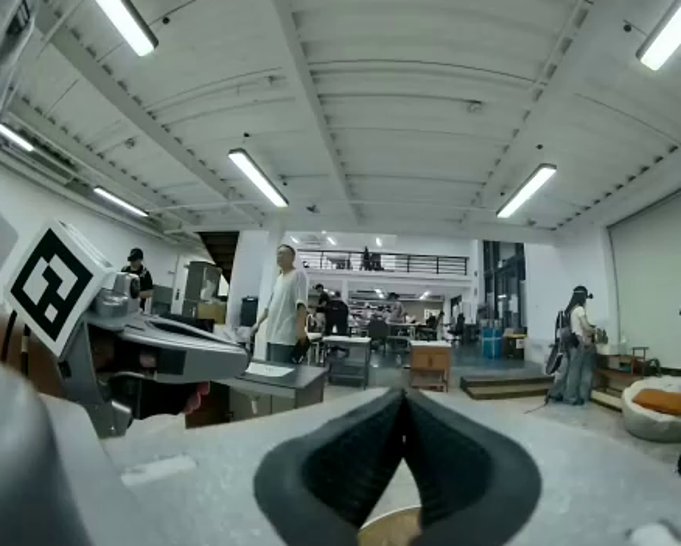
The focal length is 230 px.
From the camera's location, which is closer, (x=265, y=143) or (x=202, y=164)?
(x=265, y=143)

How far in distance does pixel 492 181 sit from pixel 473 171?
304mm

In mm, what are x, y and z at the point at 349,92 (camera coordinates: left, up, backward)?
(-4, 1561, -1774)

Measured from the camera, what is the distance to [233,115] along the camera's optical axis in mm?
2191

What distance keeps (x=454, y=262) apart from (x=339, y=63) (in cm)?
537.6

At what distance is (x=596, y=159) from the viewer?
1.528 metres

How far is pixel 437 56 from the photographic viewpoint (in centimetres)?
125.8

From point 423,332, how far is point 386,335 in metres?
0.940

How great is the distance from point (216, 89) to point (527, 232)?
17.016 ft

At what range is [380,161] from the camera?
8.755ft

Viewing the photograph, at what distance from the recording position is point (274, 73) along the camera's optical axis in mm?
1640

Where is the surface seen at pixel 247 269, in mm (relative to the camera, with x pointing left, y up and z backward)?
(1958, 66, -5005)

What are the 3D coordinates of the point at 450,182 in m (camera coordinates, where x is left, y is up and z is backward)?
(-1.438, 1.246, -2.820)

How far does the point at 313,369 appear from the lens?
65.36 inches

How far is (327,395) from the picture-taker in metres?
3.292

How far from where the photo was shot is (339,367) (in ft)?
13.273

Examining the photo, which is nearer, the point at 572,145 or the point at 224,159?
the point at 572,145

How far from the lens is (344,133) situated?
2.301m

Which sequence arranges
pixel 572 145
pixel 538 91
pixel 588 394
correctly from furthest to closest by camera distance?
pixel 588 394, pixel 572 145, pixel 538 91

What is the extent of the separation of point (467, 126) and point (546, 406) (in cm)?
361.1

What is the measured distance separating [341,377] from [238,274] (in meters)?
2.952

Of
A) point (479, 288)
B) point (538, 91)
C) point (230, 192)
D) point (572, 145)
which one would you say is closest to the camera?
point (538, 91)

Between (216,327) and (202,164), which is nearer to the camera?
(202,164)
